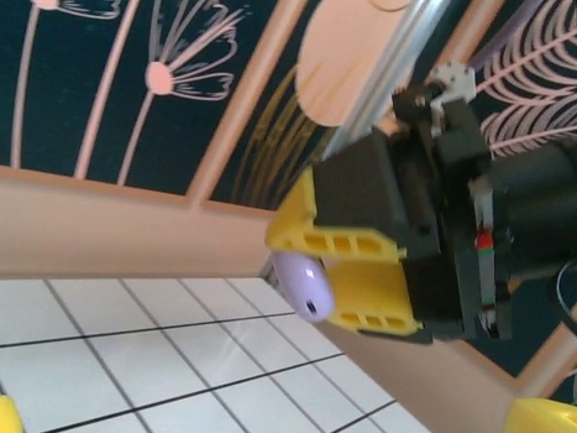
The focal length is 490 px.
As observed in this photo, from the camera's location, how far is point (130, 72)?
0.512m

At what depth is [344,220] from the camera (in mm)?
199

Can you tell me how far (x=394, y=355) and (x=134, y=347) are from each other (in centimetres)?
43.6

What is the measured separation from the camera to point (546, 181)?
204 mm

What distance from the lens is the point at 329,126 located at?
816 millimetres

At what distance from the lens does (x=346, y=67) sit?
30.08 inches

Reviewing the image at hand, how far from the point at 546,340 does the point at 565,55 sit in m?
0.383

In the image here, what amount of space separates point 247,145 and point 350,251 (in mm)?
508

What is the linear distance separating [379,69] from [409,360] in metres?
0.464

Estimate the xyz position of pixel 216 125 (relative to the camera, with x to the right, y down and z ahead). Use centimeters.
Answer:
(-9.4, -11.8, 63.8)

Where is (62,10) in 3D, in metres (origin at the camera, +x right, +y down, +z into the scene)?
(-0.203, -0.185, 0.433)

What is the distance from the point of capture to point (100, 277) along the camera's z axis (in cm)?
63.0

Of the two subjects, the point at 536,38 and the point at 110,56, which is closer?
the point at 110,56

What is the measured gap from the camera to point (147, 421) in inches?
16.39

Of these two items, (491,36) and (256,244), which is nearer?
(491,36)

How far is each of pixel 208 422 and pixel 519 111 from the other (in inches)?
23.15

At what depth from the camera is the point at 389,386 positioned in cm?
77.0

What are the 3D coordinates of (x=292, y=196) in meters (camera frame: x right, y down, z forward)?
(0.001, -0.009, 0.227)

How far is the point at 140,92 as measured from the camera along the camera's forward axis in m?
0.533

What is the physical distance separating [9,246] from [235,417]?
304 mm

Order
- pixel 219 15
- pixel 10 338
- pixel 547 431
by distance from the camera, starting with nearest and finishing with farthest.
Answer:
pixel 547 431
pixel 10 338
pixel 219 15

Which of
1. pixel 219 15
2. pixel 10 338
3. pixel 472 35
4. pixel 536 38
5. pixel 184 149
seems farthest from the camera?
pixel 472 35

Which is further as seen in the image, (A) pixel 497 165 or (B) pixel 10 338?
(B) pixel 10 338
